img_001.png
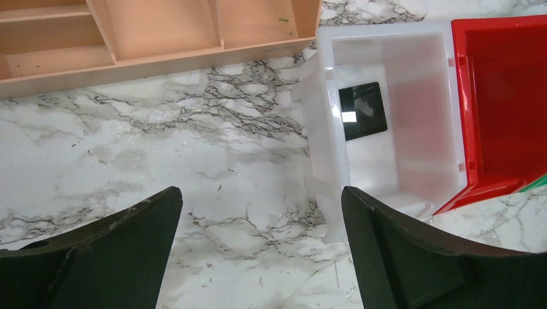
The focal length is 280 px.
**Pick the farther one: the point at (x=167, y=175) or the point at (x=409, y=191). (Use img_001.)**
point at (x=409, y=191)

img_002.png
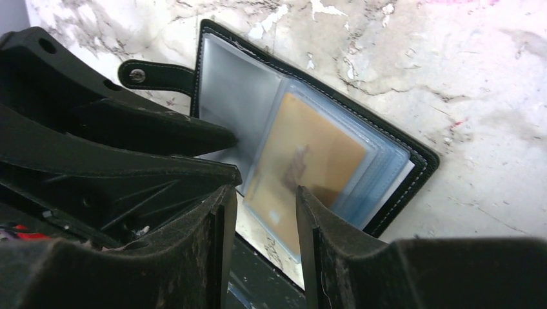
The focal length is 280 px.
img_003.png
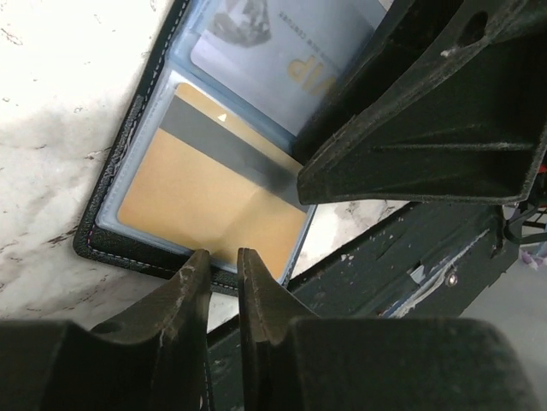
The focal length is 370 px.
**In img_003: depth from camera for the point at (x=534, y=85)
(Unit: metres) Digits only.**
0.117

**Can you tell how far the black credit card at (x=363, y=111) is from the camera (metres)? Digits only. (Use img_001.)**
0.295

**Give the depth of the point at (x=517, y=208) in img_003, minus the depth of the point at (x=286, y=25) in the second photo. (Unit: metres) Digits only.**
0.204

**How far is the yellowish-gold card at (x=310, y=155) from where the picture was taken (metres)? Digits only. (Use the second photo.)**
0.157

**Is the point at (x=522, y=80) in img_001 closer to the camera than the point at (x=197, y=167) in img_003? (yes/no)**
No

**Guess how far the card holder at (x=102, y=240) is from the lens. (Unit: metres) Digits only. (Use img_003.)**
0.124

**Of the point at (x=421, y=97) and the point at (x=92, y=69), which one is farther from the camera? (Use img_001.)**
point at (x=421, y=97)

